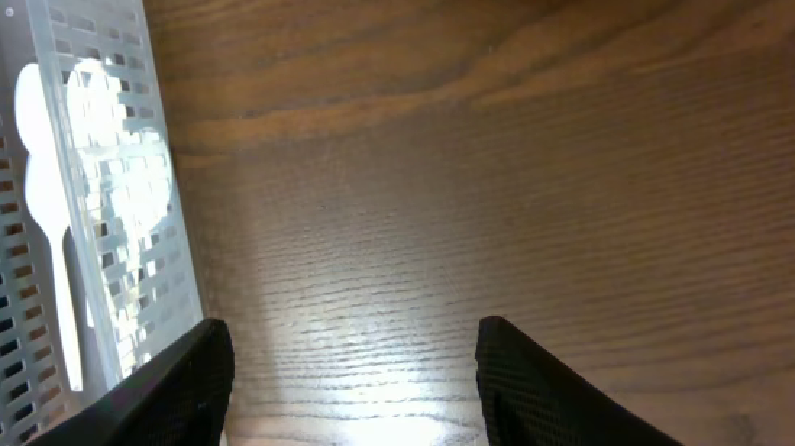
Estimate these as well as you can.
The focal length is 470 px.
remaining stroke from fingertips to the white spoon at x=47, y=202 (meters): 0.188
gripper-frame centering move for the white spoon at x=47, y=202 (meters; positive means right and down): [-0.188, 0.061]
